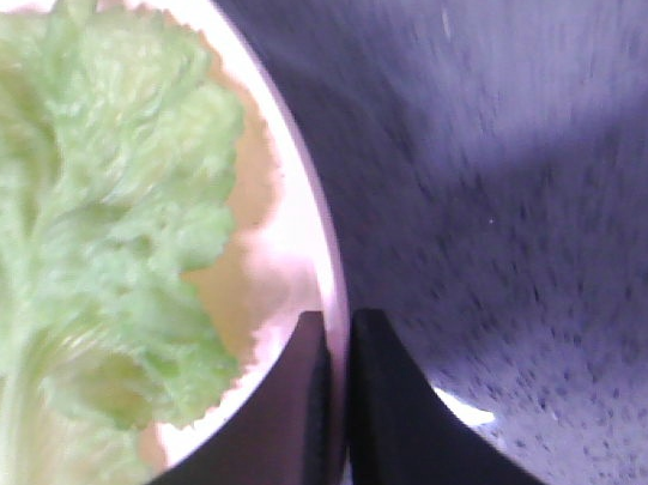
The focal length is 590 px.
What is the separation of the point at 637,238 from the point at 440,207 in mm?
54

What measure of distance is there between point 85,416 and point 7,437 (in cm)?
2.5

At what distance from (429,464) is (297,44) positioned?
0.483 ft

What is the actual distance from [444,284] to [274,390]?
0.101 m

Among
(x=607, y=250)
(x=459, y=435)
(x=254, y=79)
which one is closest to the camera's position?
(x=459, y=435)

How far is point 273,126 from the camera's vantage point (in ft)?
0.425

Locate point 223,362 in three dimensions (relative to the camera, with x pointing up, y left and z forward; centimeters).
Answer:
(-2.7, 2.3, 13.8)

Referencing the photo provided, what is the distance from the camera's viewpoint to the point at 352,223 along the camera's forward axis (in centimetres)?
18.2

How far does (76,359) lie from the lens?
5.68 inches

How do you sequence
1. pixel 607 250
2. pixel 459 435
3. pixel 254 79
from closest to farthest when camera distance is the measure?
pixel 459 435, pixel 254 79, pixel 607 250

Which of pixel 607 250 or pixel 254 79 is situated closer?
pixel 254 79

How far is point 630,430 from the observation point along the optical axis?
0.539 ft

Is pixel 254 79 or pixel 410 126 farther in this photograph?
pixel 410 126

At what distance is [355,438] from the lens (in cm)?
10.1

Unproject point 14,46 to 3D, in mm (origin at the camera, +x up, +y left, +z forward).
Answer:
(48, 75, 144)

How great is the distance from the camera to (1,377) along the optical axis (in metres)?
0.151

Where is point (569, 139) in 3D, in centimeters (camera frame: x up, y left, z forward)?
(2.9, -6.9, 16.3)

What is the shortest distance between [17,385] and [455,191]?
125 mm

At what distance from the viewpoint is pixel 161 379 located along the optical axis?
139 millimetres

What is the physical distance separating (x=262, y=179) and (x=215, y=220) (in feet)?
0.049

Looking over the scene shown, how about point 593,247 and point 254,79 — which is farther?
point 593,247

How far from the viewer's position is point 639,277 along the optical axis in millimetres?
161

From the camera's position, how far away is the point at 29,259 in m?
0.147
